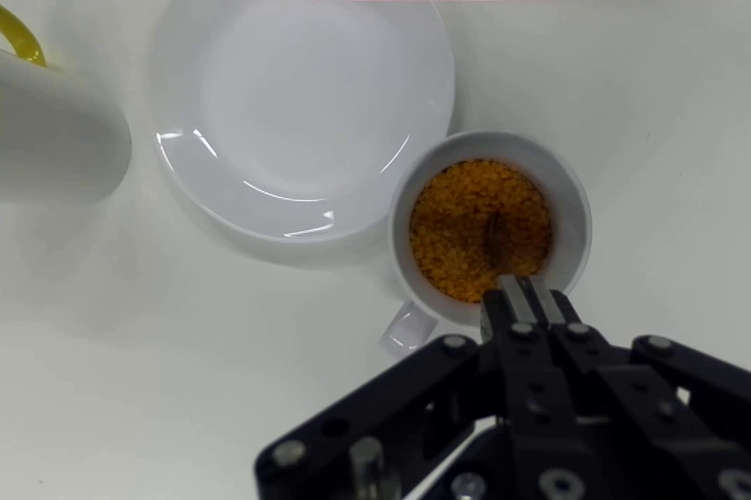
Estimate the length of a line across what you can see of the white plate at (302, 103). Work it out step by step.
Physical size ≈ 18.4 cm
Edge pixels: (154, 122), (449, 122)
Size in the image = 449 - 154 = 295 px
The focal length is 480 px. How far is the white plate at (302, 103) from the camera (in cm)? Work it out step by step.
Depth = focal length · physical size / size in the image = 480 · 18.4 / 295 = 29.9 cm
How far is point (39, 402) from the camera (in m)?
0.317
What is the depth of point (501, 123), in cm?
30.1
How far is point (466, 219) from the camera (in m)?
0.210
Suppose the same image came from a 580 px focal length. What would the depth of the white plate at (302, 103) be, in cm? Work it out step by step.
Depth = focal length · physical size / size in the image = 580 · 18.4 / 295 = 36.2 cm
